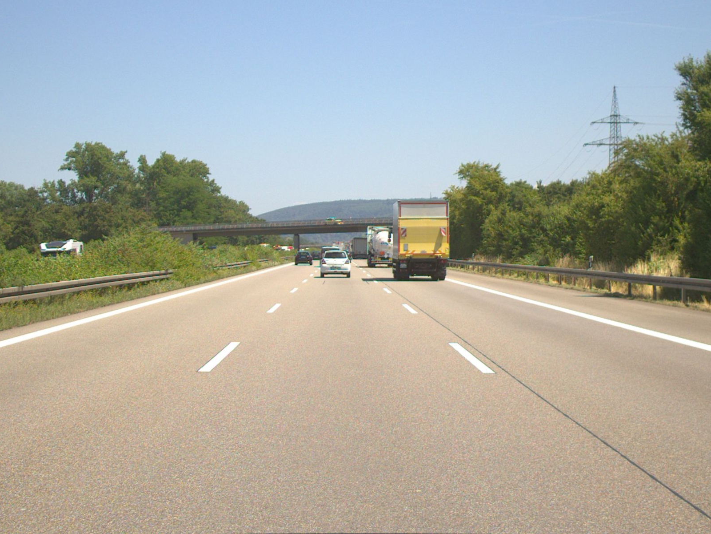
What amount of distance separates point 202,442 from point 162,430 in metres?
0.83

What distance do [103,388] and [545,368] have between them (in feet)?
19.9

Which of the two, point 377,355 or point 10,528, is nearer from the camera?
point 10,528

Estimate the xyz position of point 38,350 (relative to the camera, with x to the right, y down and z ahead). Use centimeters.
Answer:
(-465, 122, 2233)

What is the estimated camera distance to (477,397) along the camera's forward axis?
1563 centimetres

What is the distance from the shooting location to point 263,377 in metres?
18.1

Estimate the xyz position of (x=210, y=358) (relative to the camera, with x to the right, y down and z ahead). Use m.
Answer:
(-1.97, 1.23, 20.76)

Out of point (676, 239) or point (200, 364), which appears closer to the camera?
point (200, 364)

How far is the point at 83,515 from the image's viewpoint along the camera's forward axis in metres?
8.72

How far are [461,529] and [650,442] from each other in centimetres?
417

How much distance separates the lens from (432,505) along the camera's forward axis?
909cm

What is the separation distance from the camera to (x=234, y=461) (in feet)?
35.7

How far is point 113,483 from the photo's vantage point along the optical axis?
9953 mm

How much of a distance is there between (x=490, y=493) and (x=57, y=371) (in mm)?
10224

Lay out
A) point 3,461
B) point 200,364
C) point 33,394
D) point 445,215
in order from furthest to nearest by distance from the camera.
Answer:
point 445,215 → point 200,364 → point 33,394 → point 3,461

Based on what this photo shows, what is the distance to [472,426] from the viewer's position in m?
13.1

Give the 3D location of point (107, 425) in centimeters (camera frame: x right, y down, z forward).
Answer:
(-213, 135, 1309)

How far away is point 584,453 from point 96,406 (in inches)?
207

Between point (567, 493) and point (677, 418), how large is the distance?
463 cm

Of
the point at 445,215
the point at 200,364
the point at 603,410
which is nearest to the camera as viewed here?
the point at 603,410

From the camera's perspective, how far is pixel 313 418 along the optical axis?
13697 mm

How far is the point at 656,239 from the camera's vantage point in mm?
63746
